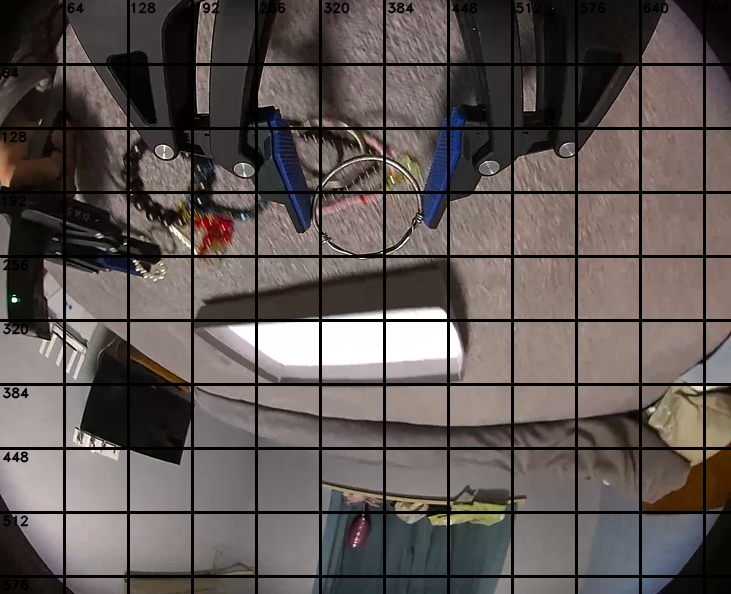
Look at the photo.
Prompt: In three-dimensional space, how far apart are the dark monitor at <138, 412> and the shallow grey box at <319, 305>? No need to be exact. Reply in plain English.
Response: That's roughly 160 centimeters.

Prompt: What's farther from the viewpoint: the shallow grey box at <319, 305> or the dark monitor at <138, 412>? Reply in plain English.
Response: The dark monitor is the farther one.

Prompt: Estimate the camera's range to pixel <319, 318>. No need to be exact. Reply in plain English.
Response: 22 centimeters, roughly.

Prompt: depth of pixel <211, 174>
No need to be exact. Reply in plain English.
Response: 16 centimeters or so.

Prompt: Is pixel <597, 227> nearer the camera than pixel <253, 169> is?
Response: nope

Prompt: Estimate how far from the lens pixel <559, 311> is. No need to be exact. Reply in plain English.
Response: 23 centimeters.

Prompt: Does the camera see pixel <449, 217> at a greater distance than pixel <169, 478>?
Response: nope

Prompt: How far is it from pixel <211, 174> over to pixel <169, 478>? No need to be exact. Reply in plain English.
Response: Straight line: 216 centimeters.

